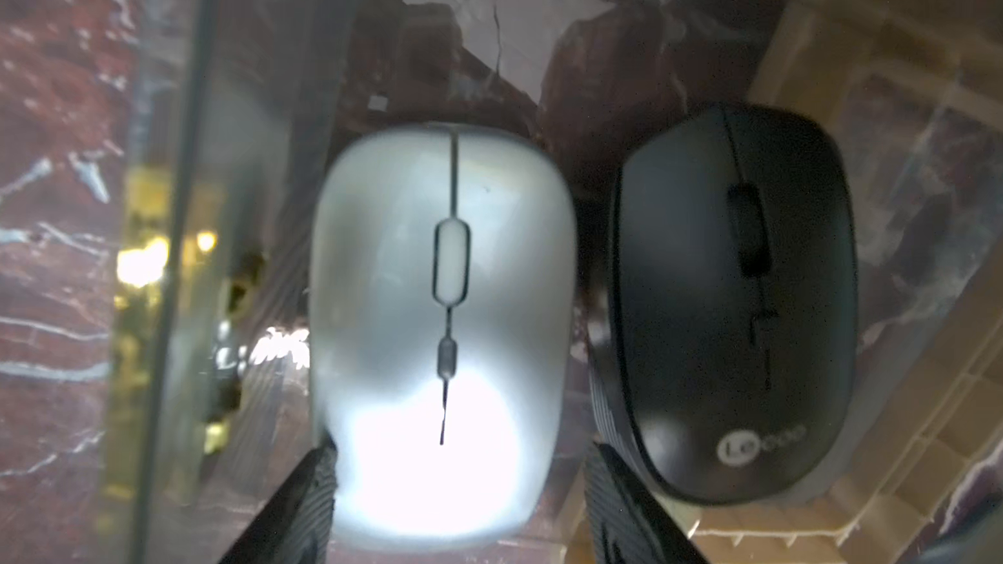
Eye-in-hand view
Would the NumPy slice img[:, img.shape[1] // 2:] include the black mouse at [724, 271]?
Yes.

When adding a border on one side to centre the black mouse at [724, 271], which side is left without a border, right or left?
Left.

